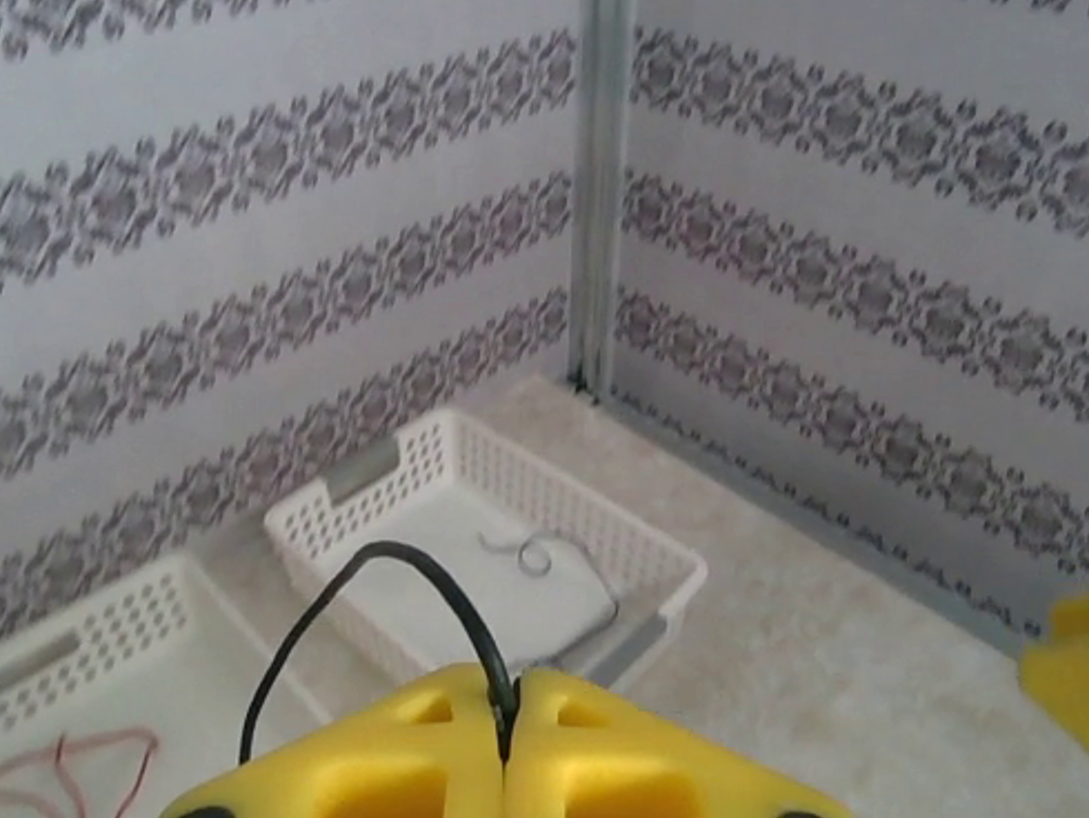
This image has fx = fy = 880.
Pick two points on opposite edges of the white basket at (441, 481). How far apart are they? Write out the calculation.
Actual size ≈ 31.4 cm
Edge pixels: (314, 482), (685, 605)
Apparent size = √((685 - 314)² + (605 - 482)²) = 391 px
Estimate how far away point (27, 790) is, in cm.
59.8
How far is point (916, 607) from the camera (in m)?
0.716
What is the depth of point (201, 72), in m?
0.583
